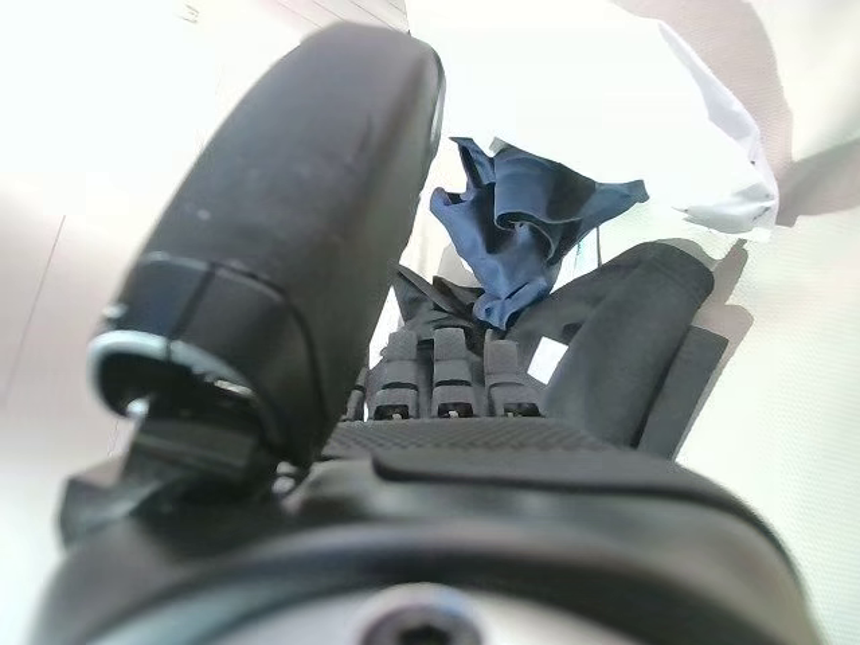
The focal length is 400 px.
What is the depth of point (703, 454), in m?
0.254
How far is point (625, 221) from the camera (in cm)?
33.4
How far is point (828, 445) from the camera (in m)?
0.233
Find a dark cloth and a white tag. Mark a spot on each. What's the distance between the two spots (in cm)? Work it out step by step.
Dark cloth: at (524, 211), depth ~ 33.7 cm
White tag: at (551, 350), depth ~ 30.9 cm
Gap in the image plane ~ 11.4 cm
Depth gap = 33.7 - 30.9 = 2.8 cm
Total distance = sqrt(gap in the image plane**2 + depth gap**2) = sqrt(11.4**2 + 2.8**2) = 11.7 cm
